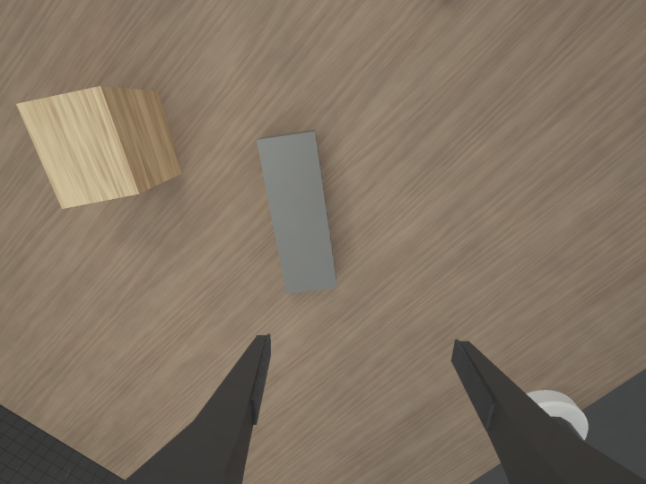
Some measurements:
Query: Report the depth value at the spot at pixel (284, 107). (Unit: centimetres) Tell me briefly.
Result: 31.2 centimetres.
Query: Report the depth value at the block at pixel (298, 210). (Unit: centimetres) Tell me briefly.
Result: 31.5 centimetres.
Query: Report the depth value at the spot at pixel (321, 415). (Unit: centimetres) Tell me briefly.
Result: 42.2 centimetres.
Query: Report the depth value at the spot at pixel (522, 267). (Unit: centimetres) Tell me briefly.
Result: 36.2 centimetres.
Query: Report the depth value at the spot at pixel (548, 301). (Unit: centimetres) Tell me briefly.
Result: 37.5 centimetres.
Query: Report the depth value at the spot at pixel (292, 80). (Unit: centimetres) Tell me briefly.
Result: 30.6 centimetres.
